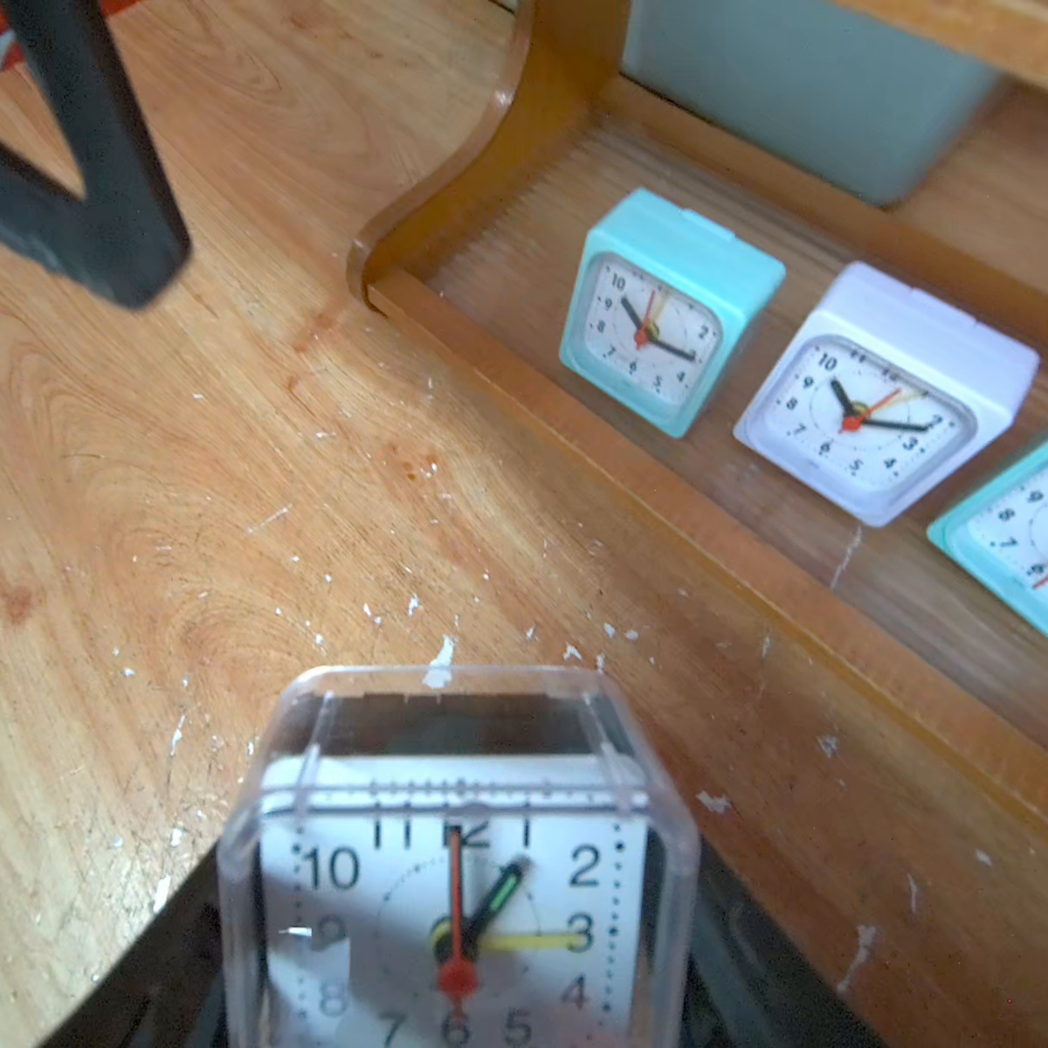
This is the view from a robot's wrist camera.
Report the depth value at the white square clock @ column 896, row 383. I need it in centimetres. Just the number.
17.8
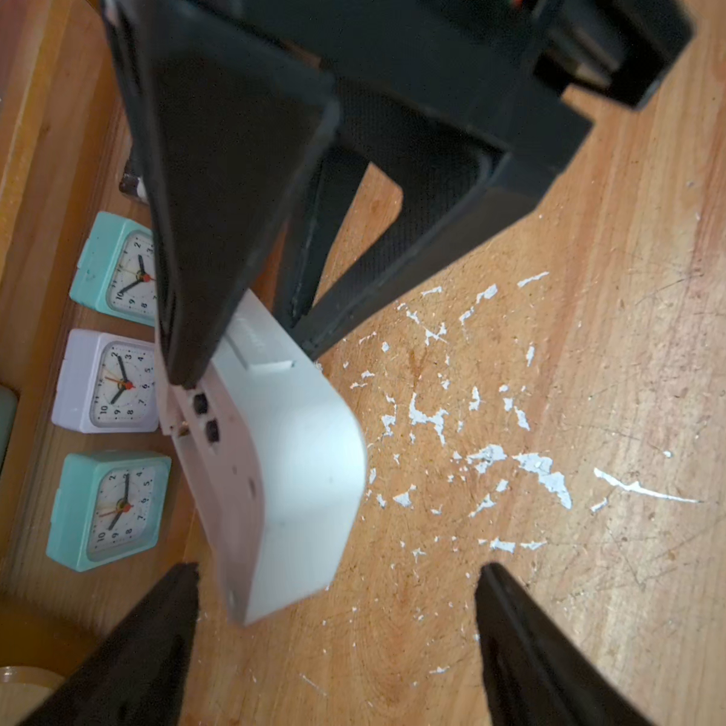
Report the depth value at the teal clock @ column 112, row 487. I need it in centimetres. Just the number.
25.1
